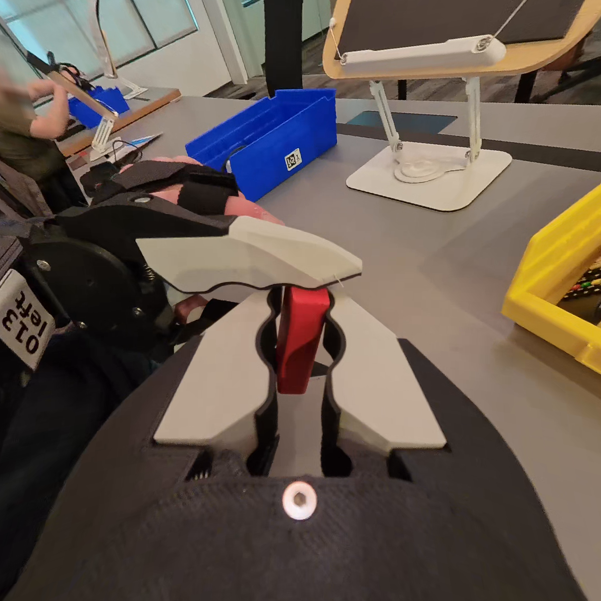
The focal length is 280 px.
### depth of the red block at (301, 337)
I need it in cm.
12.1 centimetres.

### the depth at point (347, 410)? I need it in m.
0.069 metres.

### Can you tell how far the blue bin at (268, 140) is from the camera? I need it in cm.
53.6 centimetres.

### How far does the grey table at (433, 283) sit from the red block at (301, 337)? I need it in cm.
27.1 centimetres.

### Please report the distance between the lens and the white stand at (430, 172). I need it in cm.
46.9 centimetres.

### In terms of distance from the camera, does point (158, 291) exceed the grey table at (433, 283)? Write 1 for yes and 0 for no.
0

